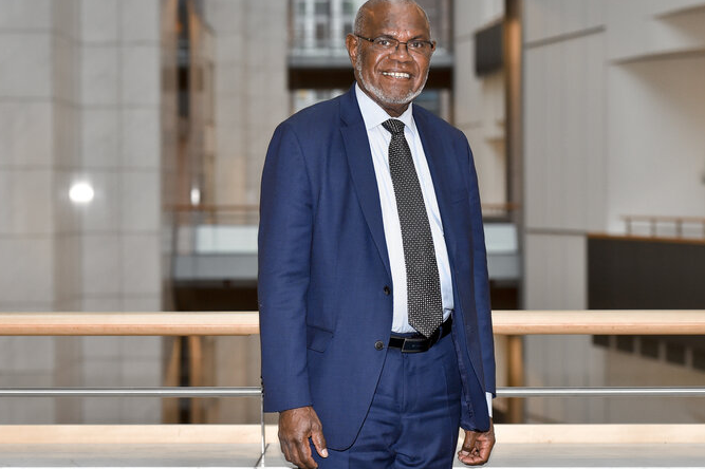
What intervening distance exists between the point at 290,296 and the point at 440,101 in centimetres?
2484

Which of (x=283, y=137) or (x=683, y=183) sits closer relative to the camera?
(x=283, y=137)

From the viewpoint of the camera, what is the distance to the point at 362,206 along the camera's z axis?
242 cm

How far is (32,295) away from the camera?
1734 centimetres

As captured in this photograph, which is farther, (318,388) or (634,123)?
(634,123)

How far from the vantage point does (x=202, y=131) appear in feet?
76.5

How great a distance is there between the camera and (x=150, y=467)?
11.3 ft

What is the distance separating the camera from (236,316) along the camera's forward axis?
3.46 metres

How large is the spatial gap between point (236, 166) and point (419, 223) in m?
22.9

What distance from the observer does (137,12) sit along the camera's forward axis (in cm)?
1884

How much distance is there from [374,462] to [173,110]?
18625 mm

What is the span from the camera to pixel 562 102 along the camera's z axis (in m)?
19.9

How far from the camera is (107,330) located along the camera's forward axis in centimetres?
351

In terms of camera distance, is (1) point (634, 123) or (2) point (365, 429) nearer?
(2) point (365, 429)

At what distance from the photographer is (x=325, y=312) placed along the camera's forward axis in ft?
7.94

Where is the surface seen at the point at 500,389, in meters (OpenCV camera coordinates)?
(0.51, 0.53, 3.44)

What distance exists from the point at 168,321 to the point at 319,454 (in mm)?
1256

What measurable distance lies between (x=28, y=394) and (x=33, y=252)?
47.4 feet

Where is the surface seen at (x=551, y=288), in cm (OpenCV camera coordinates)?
(407, 111, 2041)

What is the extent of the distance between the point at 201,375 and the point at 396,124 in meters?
15.4

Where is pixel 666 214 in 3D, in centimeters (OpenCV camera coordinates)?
(605, -38, 1921)
